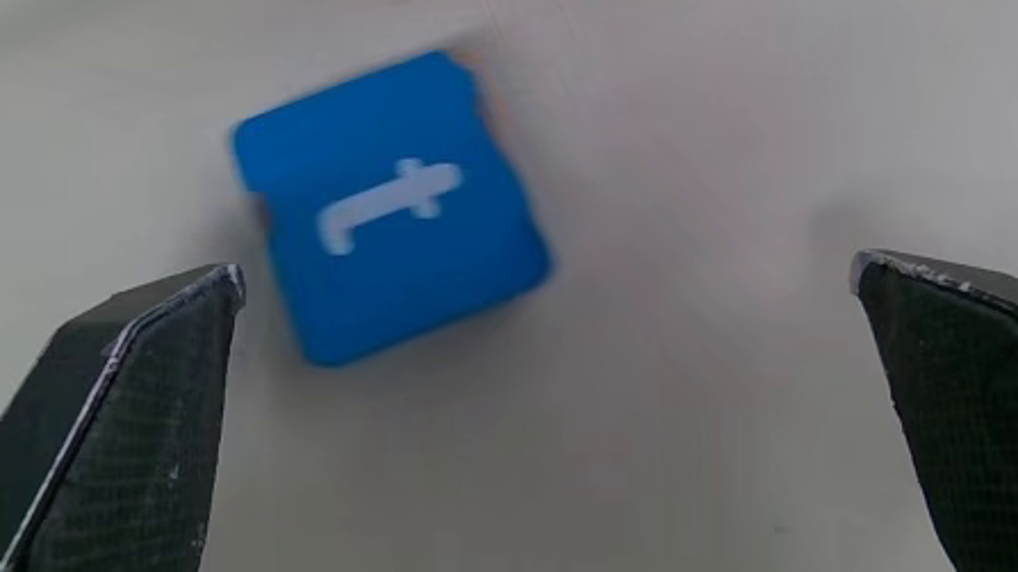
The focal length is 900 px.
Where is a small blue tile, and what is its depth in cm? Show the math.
Location: (404, 229)
Opposite edges: (340, 85), (436, 327)
Span in the image = sqrt((436 - 340)^2 + (327 - 85)^2) = 260 px
Real span ≈ 3.2 cm
Distance from the camera = focal length * real span / span in the image = 900 * 3.2 / 260 = 11.1 cm
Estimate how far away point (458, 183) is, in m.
0.11
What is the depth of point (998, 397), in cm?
7.4
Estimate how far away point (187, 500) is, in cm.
8.1
